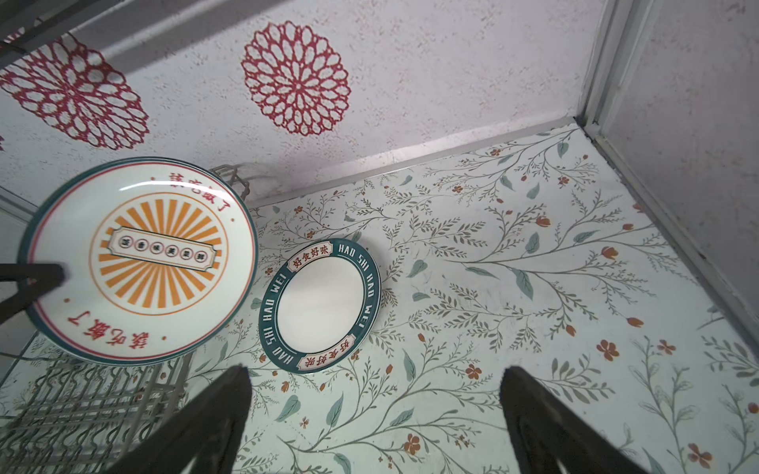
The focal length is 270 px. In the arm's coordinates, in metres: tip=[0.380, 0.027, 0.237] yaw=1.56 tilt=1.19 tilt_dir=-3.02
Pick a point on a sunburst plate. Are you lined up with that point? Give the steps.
Sunburst plate: pixel (139, 259)
Where the gripper would land if lowered vertically: (448, 435)
Offset right in the image ~ -0.244 m
Offset up in the image ~ 0.122 m
Image right, in the arm's axes = (cos(yaw), sin(yaw)) = (cos(1.56), sin(1.56)) = (0.011, 1.000)
Image up, in the arm's axes = (-sin(yaw), cos(yaw)) = (-1.000, 0.011)
Move = offset right * image right + offset up * image up = -0.244 * (0.011, 1.000) + 0.122 * (-1.000, 0.011) = (-0.125, -0.243) m
New position = tip + move = (0.380, 0.027) + (-0.125, -0.243) = (0.255, -0.216) m
Distance to move = sqrt((-0.125)**2 + (-0.243)**2) = 0.273 m
Lined up (within 0.02 m)? 0.273 >= 0.02, so no
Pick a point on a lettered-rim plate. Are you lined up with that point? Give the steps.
Lettered-rim plate: pixel (320, 305)
Where the gripper would land if lowered vertically: (448, 435)
Offset right in the image ~ -0.154 m
Offset up in the image ~ 0.146 m
Image right, in the arm's axes = (cos(yaw), sin(yaw)) = (cos(1.56), sin(1.56)) = (0.011, 1.000)
Image up, in the arm's axes = (-sin(yaw), cos(yaw)) = (-1.000, 0.011)
Move = offset right * image right + offset up * image up = -0.154 * (0.011, 1.000) + 0.146 * (-1.000, 0.011) = (-0.148, -0.152) m
New position = tip + move = (0.380, 0.027) + (-0.148, -0.152) = (0.232, -0.125) m
Distance to move = sqrt((-0.148)**2 + (-0.152)**2) = 0.212 m
Lined up (within 0.02 m)? 0.212 >= 0.02, so no
